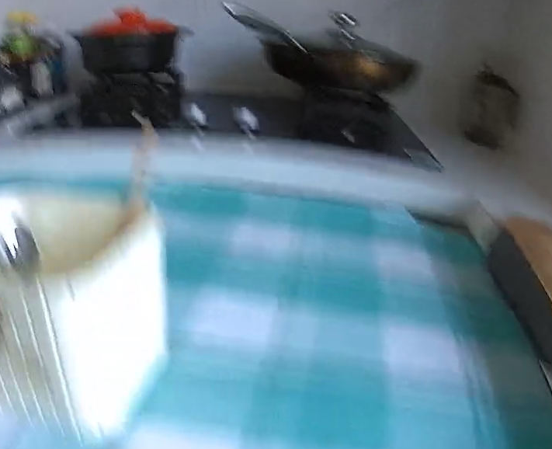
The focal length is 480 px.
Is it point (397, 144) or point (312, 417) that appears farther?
point (397, 144)

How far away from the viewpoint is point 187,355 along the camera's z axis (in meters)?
0.388

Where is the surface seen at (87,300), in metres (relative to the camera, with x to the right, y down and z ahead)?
(-0.106, 0.040, 0.252)

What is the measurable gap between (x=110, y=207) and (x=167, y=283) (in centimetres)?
14.8

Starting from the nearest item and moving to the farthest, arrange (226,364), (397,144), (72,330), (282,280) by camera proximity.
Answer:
(72,330) < (226,364) < (282,280) < (397,144)

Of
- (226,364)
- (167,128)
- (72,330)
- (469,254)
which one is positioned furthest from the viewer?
(167,128)

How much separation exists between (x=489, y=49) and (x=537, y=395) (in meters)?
1.034

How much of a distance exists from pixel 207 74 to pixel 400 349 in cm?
100.1

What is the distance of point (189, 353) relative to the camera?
0.391 metres

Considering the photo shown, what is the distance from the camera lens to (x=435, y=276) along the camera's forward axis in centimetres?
56.5

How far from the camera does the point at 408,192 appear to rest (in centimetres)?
71.2

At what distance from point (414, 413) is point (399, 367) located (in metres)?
0.054

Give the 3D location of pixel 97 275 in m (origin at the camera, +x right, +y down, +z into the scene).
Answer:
(-0.101, 0.026, 0.258)

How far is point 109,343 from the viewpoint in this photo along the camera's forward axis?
0.279 meters

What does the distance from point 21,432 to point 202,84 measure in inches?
42.89

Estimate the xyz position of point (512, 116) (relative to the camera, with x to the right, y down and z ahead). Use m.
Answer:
(0.562, -0.292, 1.032)

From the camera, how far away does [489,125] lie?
3.587 ft

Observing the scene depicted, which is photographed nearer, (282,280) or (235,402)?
(235,402)

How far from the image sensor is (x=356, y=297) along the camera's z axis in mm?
496

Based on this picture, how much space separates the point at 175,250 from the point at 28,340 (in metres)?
0.292

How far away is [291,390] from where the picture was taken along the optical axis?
0.363m

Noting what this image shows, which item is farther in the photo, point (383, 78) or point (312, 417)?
point (383, 78)

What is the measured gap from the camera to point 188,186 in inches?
28.36
